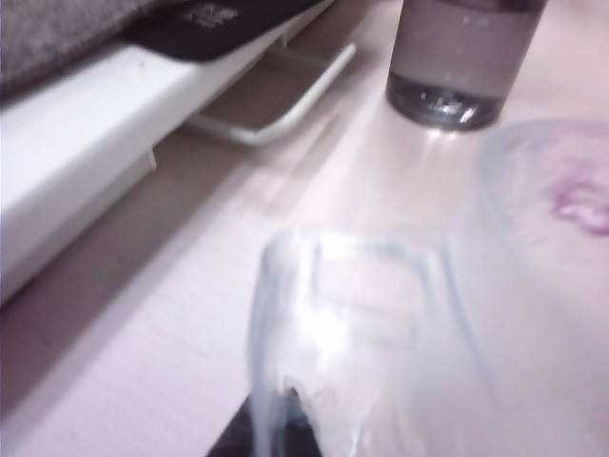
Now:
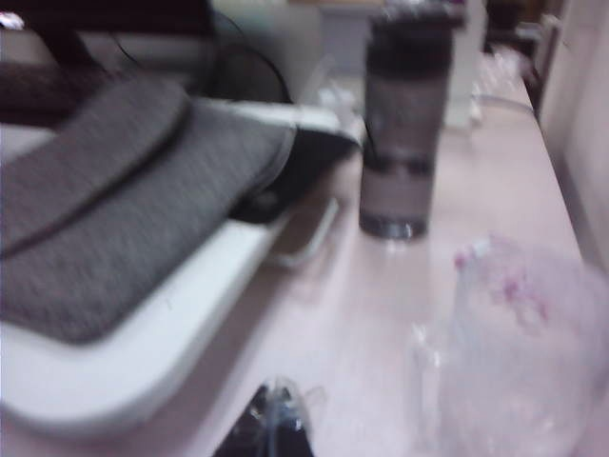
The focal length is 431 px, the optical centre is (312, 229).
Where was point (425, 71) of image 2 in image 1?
out of view
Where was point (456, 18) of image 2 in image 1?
out of view
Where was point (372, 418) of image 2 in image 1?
out of view
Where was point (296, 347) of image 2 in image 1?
[234, 288]
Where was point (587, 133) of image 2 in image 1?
out of view
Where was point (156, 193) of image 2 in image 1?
out of view
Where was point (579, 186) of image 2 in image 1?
out of view
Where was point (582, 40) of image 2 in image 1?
out of view
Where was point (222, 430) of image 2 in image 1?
[52, 440]
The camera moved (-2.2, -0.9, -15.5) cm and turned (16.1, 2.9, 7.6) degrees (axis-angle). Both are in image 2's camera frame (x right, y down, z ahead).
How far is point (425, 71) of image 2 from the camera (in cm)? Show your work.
In image 1: out of view, so can't triangulate
Depth ≈ 33.1 cm
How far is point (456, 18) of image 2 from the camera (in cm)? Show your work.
In image 1: out of view, so can't triangulate
Depth ≈ 31.7 cm
